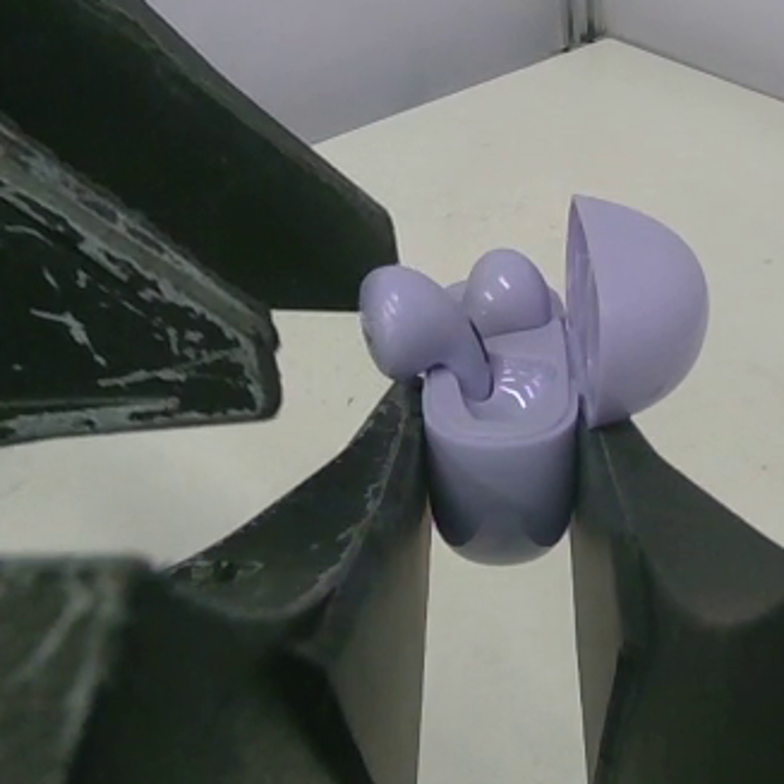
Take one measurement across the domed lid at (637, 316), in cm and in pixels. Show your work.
Physical size: about 2.7 cm
Edge pixels: (637, 212), (637, 413)
Size in pixels = 413 - 212 = 201 px
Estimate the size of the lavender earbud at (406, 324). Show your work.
Physical size: about 1.7 cm
Edge pixels: (360, 312), (482, 345)
Size in pixels = sqrt((482 - 360)^2 + (345 - 312)^2) = 126 px
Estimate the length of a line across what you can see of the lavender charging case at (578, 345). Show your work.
Physical size: about 4.8 cm
Edge pixels: (438, 526), (668, 230)
Size in pixels = sqrt((668 - 438)^2 + (526 - 230)^2) = 375 px
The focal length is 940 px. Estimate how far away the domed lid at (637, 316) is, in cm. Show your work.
Depth = focal length * physical size / size in pixels = 940 * 2.7 / 201 = 12.6 cm
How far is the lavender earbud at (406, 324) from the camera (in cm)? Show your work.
Depth = focal length * physical size / size in pixels = 940 * 1.7 / 126 = 12.7 cm
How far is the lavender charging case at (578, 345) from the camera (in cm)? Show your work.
Depth = focal length * physical size / size in pixels = 940 * 4.8 / 375 = 12.0 cm
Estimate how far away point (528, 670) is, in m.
0.350
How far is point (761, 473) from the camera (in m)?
0.420
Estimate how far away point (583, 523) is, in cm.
11.8
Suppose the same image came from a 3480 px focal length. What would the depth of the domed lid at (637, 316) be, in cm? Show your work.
Depth = focal length * physical size / size in pixels = 3480 * 2.7 / 201 = 46.7 cm
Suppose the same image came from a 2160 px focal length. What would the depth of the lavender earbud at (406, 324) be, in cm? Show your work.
Depth = focal length * physical size / size in pixels = 2160 * 1.7 / 126 = 29.1 cm
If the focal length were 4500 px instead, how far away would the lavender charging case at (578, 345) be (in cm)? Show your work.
Depth = focal length * physical size / size in pixels = 4500 * 4.8 / 375 = 57.6 cm
